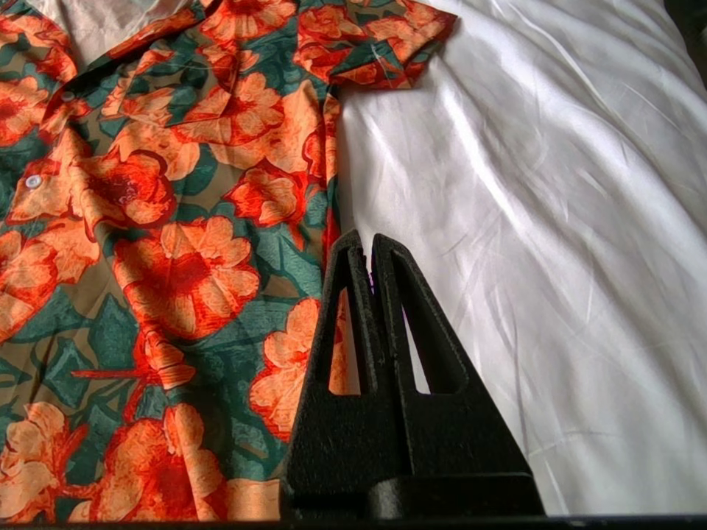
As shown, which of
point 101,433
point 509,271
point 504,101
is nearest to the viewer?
point 101,433

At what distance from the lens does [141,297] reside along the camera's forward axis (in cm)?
30.2

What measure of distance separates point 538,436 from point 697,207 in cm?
22.7

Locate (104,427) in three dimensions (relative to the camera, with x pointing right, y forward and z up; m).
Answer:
(-0.146, 0.270, -0.095)

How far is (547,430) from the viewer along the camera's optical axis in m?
0.269

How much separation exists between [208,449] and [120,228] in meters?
0.182

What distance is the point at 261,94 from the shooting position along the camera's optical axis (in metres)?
0.435

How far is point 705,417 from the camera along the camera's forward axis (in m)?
0.273

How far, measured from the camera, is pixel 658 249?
0.334 meters

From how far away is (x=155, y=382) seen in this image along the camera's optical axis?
0.937 feet

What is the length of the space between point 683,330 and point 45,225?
451 millimetres

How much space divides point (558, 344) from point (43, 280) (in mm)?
348

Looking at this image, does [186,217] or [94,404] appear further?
[186,217]

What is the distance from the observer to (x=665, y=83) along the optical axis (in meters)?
0.437

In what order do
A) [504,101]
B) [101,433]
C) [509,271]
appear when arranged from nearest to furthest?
[101,433] < [509,271] < [504,101]

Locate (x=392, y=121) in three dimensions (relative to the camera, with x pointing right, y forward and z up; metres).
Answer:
(0.032, 0.408, 0.123)

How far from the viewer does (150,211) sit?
14.07 inches

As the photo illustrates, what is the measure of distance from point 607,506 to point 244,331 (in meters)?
0.223

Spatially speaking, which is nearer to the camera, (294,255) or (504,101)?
(294,255)

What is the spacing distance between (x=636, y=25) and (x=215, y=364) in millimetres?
521

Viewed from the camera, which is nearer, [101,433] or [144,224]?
[101,433]

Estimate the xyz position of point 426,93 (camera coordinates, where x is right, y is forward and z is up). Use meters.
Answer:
(0.064, 0.426, 0.153)

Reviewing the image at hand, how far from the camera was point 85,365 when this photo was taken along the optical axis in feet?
0.951
